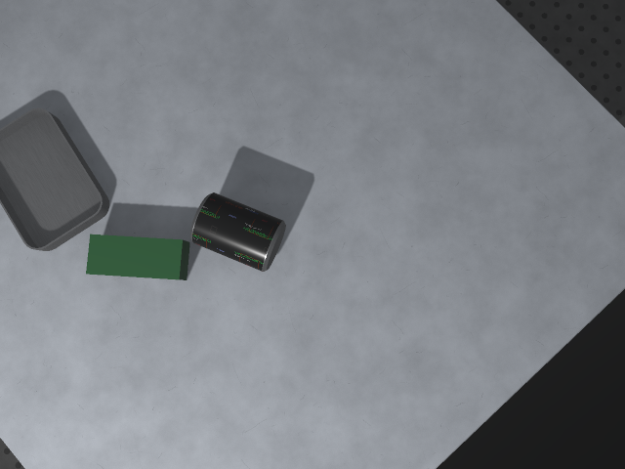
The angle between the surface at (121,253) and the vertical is 90 degrees.
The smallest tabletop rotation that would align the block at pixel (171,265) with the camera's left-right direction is 4 degrees.
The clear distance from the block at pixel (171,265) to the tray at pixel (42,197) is 2.3 centimeters.
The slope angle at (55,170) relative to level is 0 degrees.
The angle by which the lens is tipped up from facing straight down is 6 degrees.
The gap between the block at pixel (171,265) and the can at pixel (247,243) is 1.2 centimeters.
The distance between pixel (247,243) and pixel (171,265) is 11.4 centimeters.
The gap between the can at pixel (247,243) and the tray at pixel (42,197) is 13.8 centimeters.
